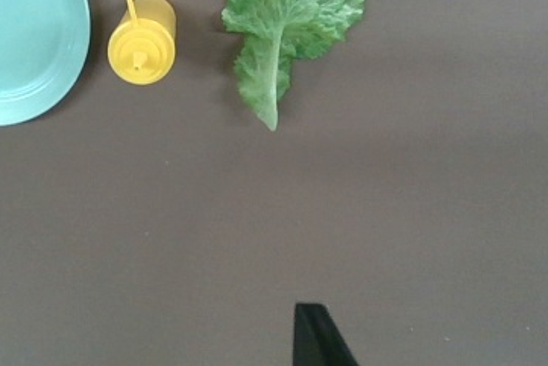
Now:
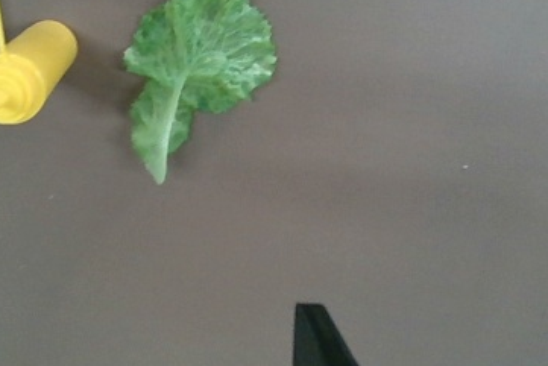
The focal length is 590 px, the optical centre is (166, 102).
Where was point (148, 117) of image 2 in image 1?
[252, 70]
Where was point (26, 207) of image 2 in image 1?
[144, 175]
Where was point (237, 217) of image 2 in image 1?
[344, 156]
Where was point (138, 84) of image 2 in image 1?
[236, 42]
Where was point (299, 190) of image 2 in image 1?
[401, 121]
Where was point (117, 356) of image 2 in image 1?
[245, 306]
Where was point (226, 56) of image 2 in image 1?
[318, 2]
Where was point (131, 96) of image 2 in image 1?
[231, 55]
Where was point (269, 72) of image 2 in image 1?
[359, 10]
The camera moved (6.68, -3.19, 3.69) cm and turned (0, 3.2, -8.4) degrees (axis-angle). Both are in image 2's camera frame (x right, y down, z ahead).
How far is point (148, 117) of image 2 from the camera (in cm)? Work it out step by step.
Same point in image 1: (252, 70)
Lens distortion: small
Without the rotation = (252, 70) rotated by (0, -3.2, 8.4) degrees = (222, 81)
Shift in x = 222 − 148 = 74 px
Pixels from centre = 222 − 166 = 56 px
Depth = (focal length × move right − pixels from centre × move ahead) ÷ shift = (590 × 6.68 − 56 × 3.69) ÷ 74 = (3941.2 − 206.64) ÷ 74 = 3734.56 ÷ 74 = 50.5 cm
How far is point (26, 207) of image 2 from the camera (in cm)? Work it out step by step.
Same point in image 1: (144, 175)
Lens distortion: small
Without the rotation = (144, 175) rotated by (0, -3.2, 8.4) degrees = (101, 169)
Shift in x = 101 − 26 = 75 px
Pixels from centre = 101 − 166 = -65 px
Depth = (focal length × move right − pixels from centre × move ahead) ÷ shift = (590 × 6.68 − (-65) × 3.69) ÷ 75 = (3941.2 − (-239.85)) ÷ 75 = 4181.05 ÷ 75 = 55.7 cm
